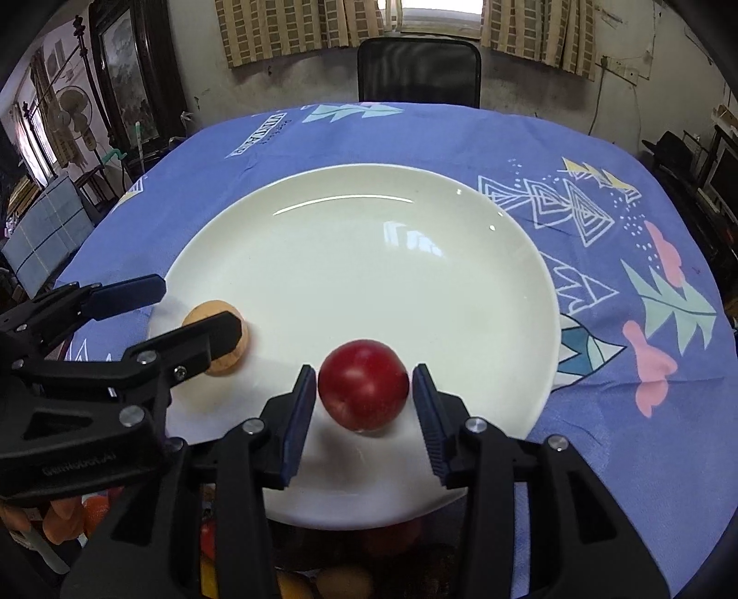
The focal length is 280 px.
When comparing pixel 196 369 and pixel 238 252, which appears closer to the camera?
pixel 196 369

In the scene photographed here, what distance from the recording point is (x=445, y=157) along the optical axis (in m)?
0.29

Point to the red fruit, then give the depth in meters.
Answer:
(363,385), 0.108 meters

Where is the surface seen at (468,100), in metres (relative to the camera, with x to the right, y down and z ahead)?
(0.352, -0.692, 0.748)

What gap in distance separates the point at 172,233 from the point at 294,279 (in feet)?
0.60

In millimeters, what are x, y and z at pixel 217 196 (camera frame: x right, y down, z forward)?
(-172, -121, 280)

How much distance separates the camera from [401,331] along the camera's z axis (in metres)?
0.16

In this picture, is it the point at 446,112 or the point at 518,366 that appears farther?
the point at 446,112

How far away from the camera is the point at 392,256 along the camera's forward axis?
0.20 m

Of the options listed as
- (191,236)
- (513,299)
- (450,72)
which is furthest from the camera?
(450,72)

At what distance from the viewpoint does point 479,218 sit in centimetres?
18.8

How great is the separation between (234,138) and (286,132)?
123mm

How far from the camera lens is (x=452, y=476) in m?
0.06

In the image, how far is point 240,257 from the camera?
20.9cm

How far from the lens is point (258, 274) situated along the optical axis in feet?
0.66

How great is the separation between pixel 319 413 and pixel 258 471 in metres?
0.08

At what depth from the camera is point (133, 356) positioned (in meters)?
0.07

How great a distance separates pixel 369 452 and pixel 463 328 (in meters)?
0.09
